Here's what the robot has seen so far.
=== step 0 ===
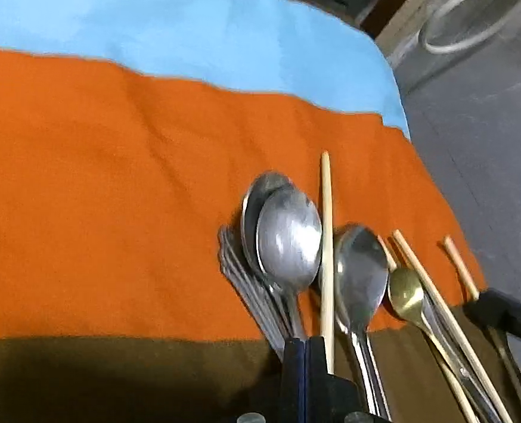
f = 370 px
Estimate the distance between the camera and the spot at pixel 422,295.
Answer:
18.6 centimeters
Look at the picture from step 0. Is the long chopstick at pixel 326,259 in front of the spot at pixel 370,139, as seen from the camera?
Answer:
yes
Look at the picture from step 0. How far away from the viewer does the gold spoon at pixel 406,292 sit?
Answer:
18.5 centimeters
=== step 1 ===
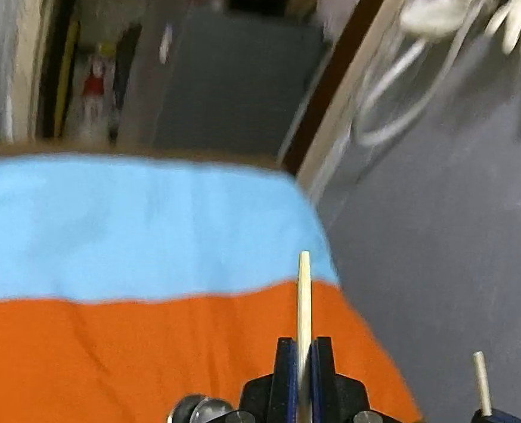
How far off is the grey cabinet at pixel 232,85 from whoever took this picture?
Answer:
107.6 centimeters
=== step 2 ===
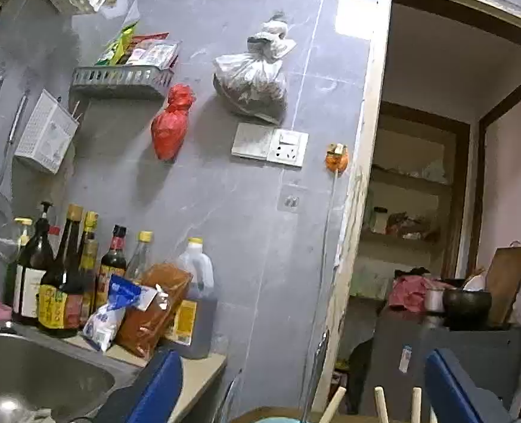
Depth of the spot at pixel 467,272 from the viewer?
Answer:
180.1 centimeters
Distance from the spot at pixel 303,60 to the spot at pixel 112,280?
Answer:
70.3 centimeters
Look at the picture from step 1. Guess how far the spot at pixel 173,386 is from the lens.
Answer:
20.6 centimeters
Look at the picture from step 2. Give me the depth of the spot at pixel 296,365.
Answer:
77.8 centimeters
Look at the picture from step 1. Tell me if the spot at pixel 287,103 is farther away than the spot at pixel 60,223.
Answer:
yes
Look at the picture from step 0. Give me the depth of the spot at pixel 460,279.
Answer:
22.9 centimeters
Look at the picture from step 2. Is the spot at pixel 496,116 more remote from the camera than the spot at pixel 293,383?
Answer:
yes
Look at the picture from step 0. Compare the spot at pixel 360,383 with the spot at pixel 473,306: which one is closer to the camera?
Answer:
the spot at pixel 360,383
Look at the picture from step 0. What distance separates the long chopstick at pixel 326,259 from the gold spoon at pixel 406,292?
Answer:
5.5 centimeters
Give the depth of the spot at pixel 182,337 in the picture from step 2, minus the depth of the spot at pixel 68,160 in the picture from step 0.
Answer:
54.8 centimeters
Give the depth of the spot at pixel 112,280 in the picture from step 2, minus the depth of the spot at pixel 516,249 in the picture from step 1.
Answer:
15.8 centimeters
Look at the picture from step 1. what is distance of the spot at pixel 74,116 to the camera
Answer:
148.5 centimeters
